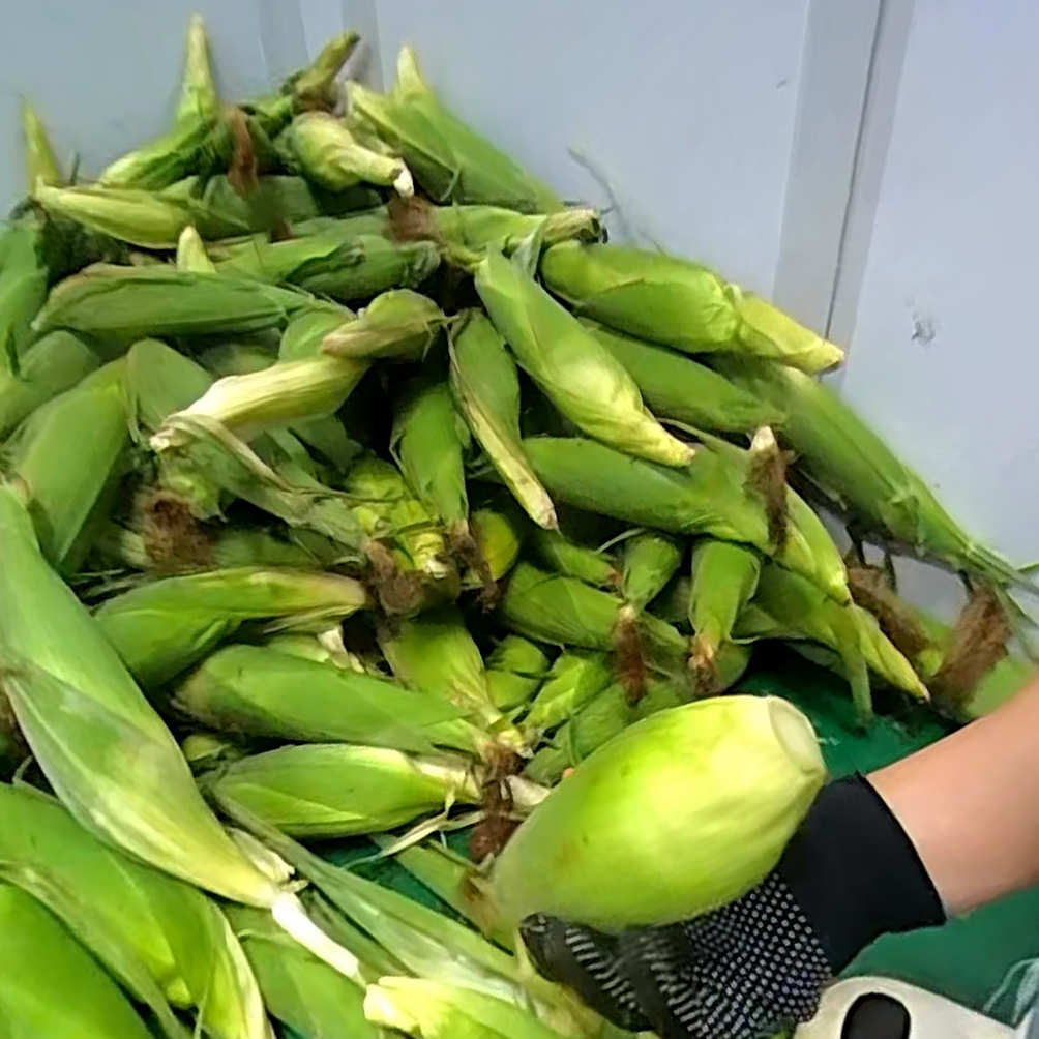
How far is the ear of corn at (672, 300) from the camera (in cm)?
62.6
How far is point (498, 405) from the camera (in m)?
0.632
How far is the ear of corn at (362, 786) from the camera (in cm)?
56.2
